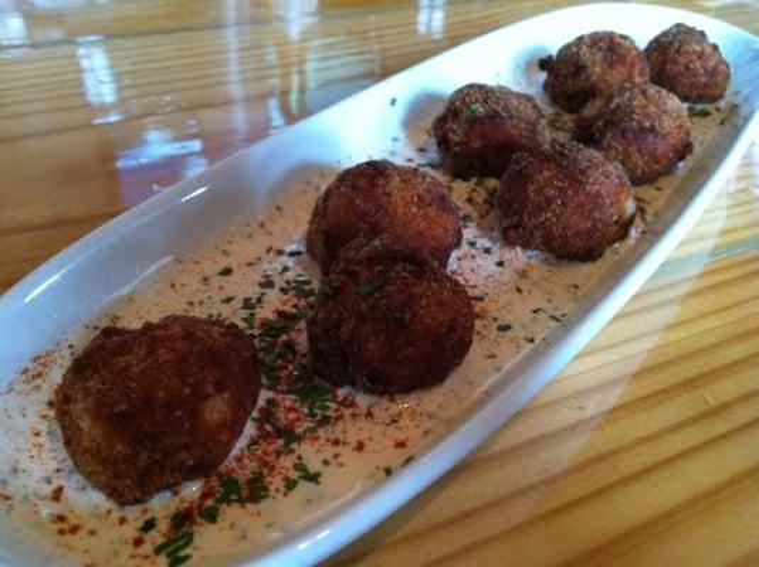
open gripper how much for the fried shrimp meatball seen at (x=156, y=404) in inches? 1.7 in
Estimate the distance between the camera and the fried shrimp meatball seen at (x=156, y=404). Report lengths in inches. 8.6 in
